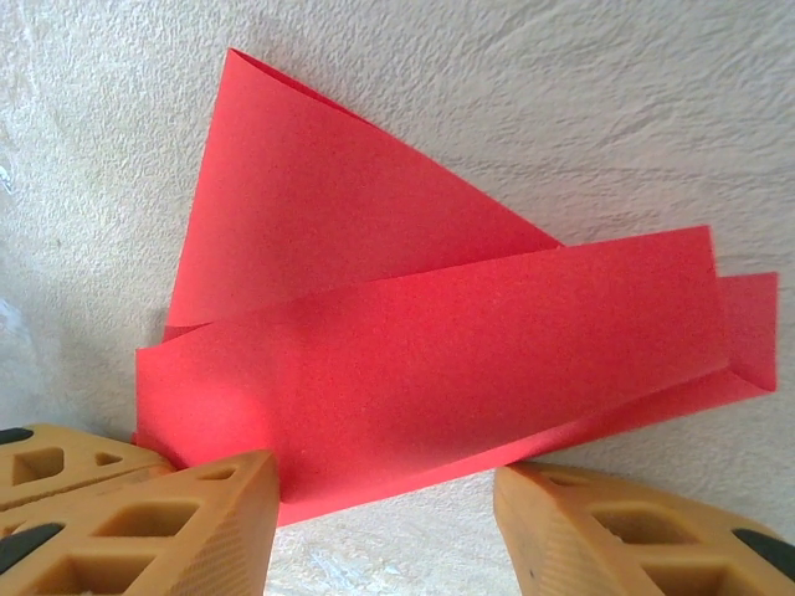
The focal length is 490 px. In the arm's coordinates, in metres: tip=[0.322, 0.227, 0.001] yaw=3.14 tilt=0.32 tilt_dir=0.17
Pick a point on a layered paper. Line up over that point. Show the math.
Layered paper: at (410, 359)
Going straight down, the gripper lands at: (398, 471)
Offset right in the picture ≈ 0.003 m
Offset up in the picture ≈ 0.029 m
Picture right, in the arm's axes = (cos(yaw), sin(yaw)) = (cos(3.14), sin(3.14)) = (-1.000, 0.002)
Picture up, in the arm's axes = (-sin(yaw), cos(yaw)) = (-0.002, -1.000)
Move = offset right × picture right + offset up × picture up = 0.003 × (-1.000, 0.002) + 0.029 × (-0.002, -1.000) = (-0.003, -0.029) m
Goal = tip + move = (0.322, 0.227) + (-0.003, -0.029) = (0.319, 0.198) m
Distance to move = √((-0.003)² + (-0.029)²) = 0.029 m
Lined up already (within 0.02 m)? 0.029 ≥ 0.02, so no
